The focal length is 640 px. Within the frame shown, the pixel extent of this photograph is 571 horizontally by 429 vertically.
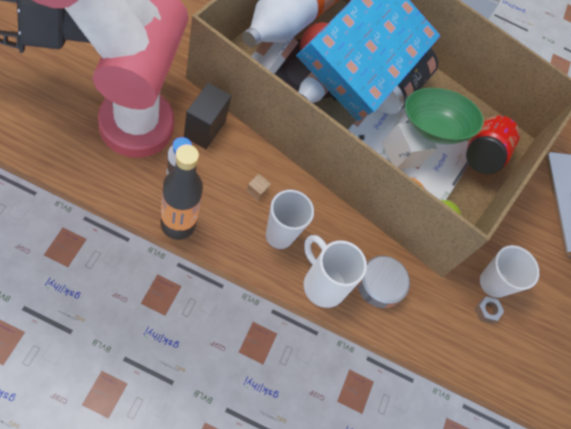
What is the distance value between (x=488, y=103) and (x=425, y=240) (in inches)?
15.82

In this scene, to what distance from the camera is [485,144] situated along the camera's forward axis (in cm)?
116.4

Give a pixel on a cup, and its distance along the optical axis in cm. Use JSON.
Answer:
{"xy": [289, 215], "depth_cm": 109.1}

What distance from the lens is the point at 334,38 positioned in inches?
42.54

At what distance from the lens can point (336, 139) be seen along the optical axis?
105.4 cm

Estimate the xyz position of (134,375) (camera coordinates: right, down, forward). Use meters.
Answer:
(-0.436, 0.462, 1.842)

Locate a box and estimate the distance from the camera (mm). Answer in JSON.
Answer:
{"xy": [273, 53], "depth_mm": 1204}

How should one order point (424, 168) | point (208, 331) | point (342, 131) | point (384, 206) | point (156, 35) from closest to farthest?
point (156, 35) < point (342, 131) < point (384, 206) < point (424, 168) < point (208, 331)

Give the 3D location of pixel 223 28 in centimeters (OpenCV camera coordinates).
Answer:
(-11.6, -34.6, 119.0)

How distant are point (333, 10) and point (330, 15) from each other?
0.018 m

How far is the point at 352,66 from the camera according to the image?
108.6cm

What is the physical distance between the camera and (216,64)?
3.666 feet

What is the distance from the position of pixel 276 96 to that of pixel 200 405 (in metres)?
1.096

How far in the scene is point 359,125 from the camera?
1229 mm

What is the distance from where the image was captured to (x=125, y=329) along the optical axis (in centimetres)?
189.1

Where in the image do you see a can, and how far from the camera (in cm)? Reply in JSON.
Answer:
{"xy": [384, 282], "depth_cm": 107.6}

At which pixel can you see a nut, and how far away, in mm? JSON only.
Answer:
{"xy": [494, 308], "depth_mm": 1126}

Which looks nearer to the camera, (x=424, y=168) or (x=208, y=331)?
(x=424, y=168)

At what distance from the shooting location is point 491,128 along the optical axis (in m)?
1.185

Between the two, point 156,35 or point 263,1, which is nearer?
point 156,35

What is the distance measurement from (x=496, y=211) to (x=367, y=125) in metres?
0.299
